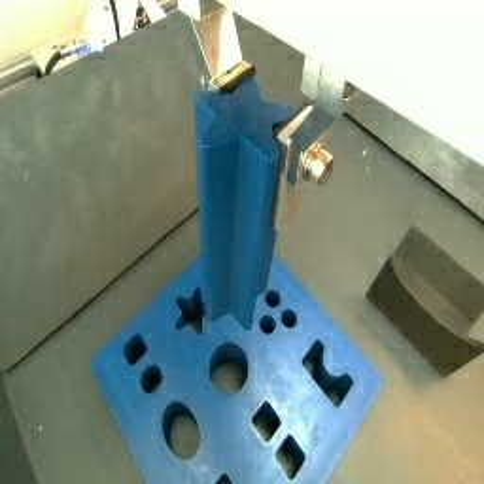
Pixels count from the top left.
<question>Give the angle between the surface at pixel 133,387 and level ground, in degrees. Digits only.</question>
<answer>1</answer>
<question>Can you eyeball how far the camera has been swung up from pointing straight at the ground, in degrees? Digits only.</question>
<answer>36</answer>
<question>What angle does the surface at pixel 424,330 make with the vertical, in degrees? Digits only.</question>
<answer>1</answer>
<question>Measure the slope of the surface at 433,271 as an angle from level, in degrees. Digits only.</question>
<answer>55</answer>
